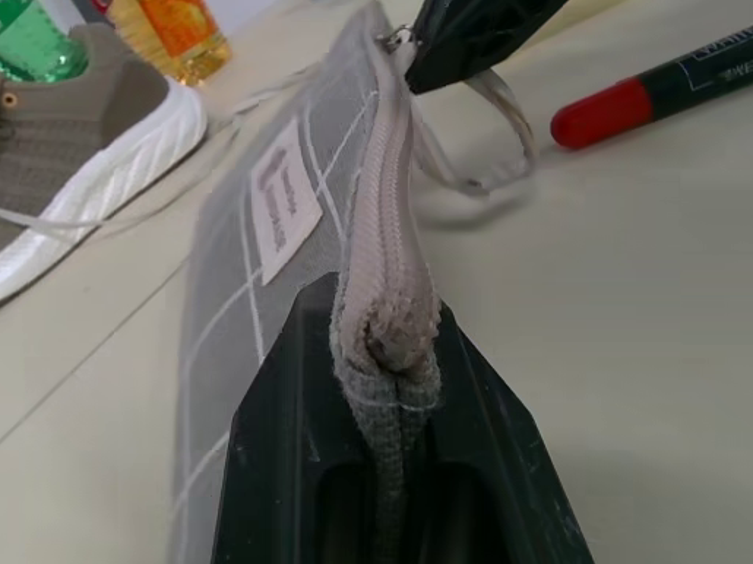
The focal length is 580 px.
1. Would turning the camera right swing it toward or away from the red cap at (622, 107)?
toward
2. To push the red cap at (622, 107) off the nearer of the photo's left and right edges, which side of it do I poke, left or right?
left
